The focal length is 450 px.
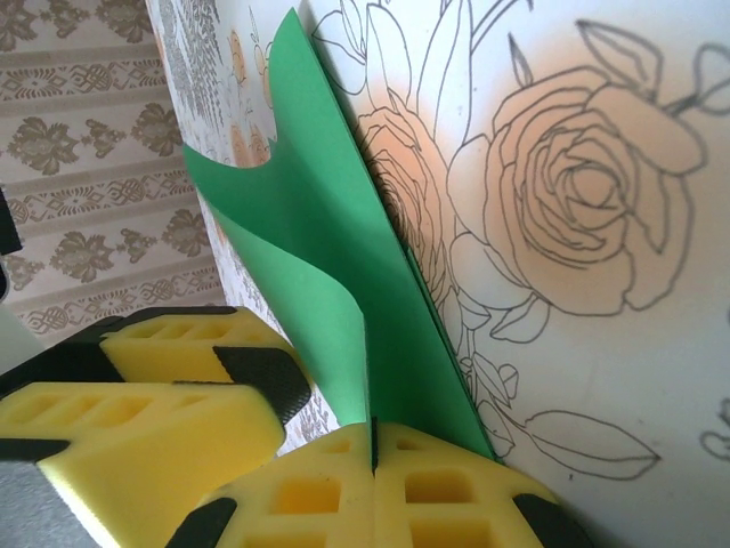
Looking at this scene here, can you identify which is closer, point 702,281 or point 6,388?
point 702,281

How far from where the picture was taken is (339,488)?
2.69 inches

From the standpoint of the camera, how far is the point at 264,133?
158mm

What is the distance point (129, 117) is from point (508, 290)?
64.5 centimetres

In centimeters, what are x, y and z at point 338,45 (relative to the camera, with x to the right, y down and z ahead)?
(-0.6, -4.4, 8.6)

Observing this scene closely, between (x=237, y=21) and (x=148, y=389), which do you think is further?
(x=237, y=21)

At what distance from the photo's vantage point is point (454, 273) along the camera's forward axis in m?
0.071

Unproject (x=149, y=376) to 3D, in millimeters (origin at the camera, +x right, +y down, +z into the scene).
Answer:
(-63, 30, 128)

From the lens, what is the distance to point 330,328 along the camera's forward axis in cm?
9.5

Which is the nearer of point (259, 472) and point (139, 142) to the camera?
point (259, 472)

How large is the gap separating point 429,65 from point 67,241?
643 mm

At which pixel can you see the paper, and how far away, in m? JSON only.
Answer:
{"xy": [331, 263], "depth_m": 0.101}

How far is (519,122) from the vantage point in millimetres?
50

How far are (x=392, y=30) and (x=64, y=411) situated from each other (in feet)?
0.324

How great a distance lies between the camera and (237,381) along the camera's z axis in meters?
0.119

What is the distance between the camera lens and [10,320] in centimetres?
14.1

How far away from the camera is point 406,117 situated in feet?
0.234

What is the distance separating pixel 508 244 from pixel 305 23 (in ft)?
0.239
